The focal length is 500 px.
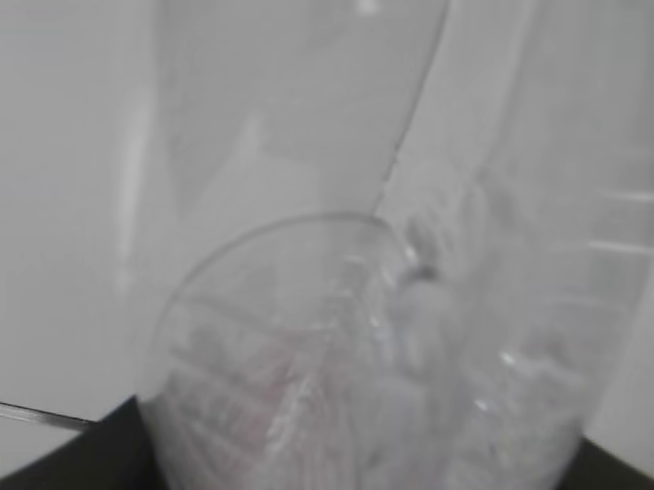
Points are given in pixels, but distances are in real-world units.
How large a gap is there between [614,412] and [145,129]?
0.286 m

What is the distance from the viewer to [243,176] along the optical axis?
255 millimetres

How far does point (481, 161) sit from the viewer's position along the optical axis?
10.33 inches

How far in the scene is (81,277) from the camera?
262mm

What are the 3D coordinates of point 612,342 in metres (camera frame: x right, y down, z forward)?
(0.146, 0.058, 0.259)

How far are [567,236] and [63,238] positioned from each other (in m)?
0.261

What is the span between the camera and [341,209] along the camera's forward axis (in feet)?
0.850

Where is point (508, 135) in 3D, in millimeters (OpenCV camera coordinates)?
(95, -49, 264)

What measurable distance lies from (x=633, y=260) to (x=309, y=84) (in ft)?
0.616

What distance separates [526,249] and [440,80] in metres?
0.099

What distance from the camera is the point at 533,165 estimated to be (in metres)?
0.264

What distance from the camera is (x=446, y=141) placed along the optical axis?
0.264 metres

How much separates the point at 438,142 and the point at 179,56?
146 millimetres

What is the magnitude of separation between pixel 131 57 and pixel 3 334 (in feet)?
0.520

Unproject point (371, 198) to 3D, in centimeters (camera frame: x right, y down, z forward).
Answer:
(2.3, -1.6, 26.1)

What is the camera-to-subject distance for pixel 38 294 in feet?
0.858

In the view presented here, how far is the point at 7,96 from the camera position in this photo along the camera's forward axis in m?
0.264

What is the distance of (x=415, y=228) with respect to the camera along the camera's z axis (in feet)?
0.848
